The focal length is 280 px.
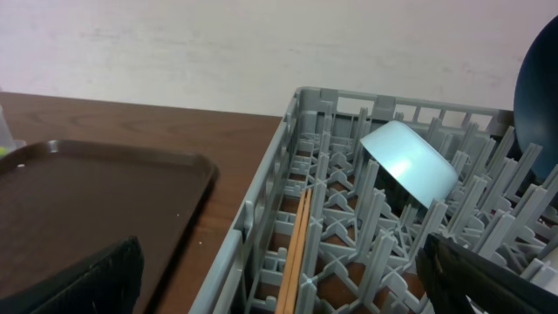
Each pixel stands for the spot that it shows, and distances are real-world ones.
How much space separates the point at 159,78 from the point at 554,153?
0.666 m

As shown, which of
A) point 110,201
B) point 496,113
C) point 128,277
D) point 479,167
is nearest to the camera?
point 128,277

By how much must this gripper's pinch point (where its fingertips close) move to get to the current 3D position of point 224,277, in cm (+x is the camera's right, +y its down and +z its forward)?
(-3.1, 3.9, 7.5)

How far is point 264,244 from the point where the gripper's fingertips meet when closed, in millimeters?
190

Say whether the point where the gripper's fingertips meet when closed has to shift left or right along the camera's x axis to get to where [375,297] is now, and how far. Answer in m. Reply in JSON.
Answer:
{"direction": "right", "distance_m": 0.092}

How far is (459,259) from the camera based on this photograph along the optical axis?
0.249 feet

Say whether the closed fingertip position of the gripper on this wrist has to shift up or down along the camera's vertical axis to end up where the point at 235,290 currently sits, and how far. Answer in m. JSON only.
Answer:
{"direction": "down", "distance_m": 0.059}

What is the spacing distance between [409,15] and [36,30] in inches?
28.63

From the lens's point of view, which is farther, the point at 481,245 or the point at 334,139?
the point at 334,139

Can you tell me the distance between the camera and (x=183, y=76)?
1.931 feet

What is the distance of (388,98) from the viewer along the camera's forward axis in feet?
1.523

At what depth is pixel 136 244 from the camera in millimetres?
93

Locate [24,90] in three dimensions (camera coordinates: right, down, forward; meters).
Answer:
(-0.574, -0.149, 0.640)

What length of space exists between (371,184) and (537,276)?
0.476 ft

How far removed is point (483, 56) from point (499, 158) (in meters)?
0.220

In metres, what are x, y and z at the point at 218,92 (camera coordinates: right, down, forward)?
(-0.123, -0.133, 0.599)

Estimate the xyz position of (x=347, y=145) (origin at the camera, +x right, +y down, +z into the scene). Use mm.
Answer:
(123, -18, 490)

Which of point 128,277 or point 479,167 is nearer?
point 128,277

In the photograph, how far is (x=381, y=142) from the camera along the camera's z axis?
31.0 cm

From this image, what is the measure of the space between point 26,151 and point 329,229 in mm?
457

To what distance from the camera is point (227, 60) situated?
563mm

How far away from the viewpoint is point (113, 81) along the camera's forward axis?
610 mm

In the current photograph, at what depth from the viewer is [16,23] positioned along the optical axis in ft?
1.860

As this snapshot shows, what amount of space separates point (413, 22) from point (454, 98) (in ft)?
0.574

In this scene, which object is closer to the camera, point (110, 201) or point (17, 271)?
point (17, 271)

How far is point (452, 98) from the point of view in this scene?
0.560 meters

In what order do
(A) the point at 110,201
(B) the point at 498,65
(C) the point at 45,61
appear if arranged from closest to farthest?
(A) the point at 110,201, (B) the point at 498,65, (C) the point at 45,61
